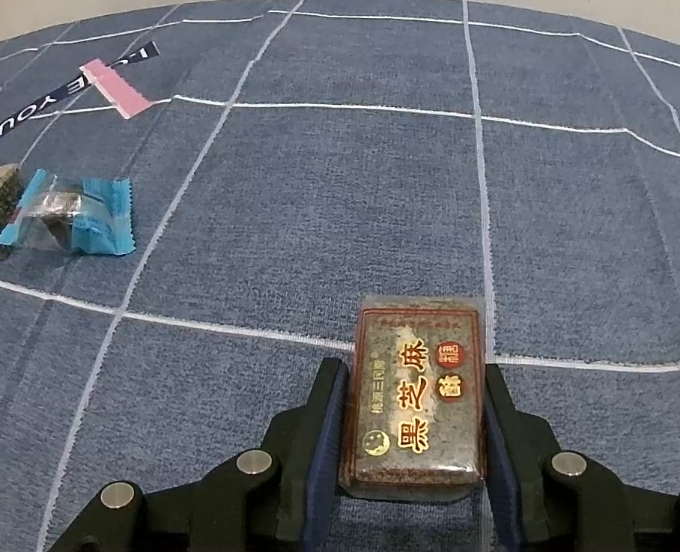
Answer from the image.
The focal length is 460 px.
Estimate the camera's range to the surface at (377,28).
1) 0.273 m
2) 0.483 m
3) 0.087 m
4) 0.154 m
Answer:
1) 0.273 m
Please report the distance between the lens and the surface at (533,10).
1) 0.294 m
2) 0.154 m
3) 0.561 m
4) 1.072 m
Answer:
1) 0.294 m
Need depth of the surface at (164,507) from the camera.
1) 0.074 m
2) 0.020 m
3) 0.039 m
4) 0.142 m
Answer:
1) 0.074 m
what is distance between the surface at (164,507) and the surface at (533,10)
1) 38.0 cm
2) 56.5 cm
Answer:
1) 38.0 cm
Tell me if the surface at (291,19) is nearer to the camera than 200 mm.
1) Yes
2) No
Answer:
2) No
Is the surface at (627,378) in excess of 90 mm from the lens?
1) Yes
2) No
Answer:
1) Yes
